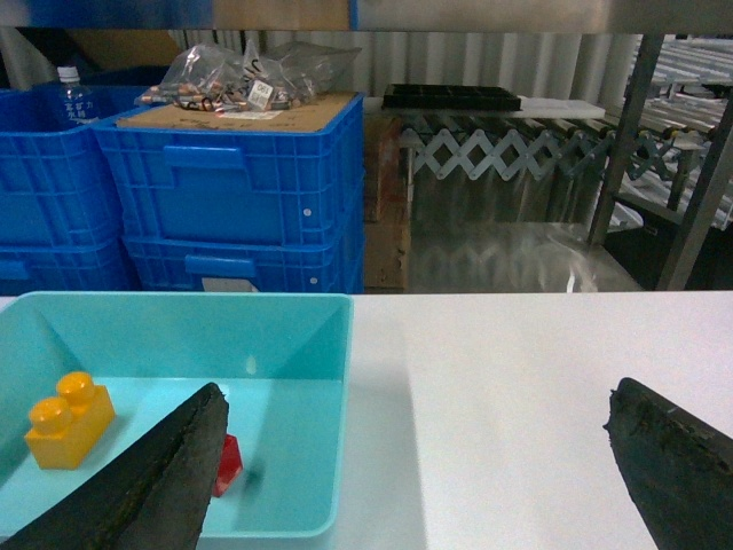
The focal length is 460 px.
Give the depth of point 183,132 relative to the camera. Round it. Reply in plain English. Depth: 23 in.
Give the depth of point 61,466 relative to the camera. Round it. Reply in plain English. Depth: 15 in.
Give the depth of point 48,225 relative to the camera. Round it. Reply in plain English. Depth: 25 in.
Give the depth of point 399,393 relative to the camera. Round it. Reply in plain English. Depth: 18 in.
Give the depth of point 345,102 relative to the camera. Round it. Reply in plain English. Depth: 33 in.
